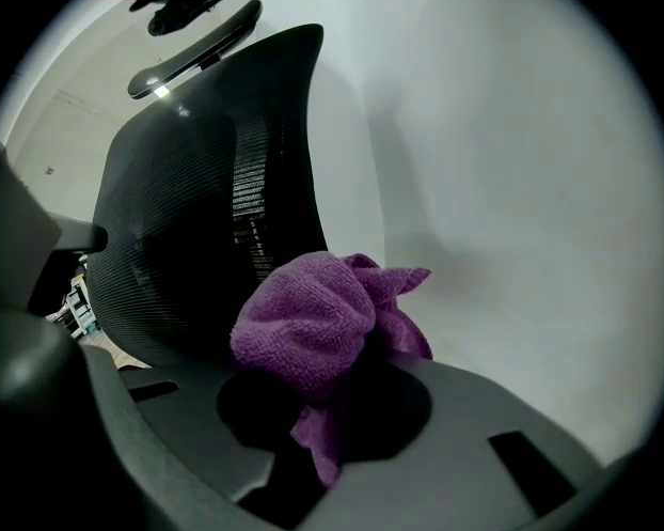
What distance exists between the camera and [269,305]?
66mm

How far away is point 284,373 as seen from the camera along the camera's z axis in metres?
0.05

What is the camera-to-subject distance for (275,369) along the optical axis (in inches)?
2.06

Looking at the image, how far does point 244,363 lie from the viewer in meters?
0.05

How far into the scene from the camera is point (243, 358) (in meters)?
0.05

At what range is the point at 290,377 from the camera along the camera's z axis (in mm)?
53
